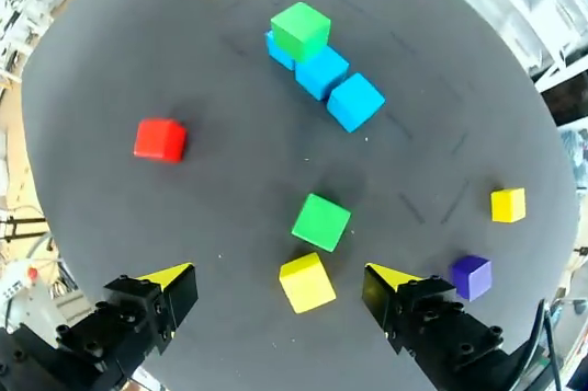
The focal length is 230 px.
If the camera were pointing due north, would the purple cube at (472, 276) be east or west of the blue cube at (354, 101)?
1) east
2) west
1
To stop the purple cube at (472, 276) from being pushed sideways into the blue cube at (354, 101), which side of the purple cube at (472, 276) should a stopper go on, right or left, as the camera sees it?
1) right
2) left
2
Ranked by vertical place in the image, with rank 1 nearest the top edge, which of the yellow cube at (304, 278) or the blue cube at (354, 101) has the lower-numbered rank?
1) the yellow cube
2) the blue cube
2
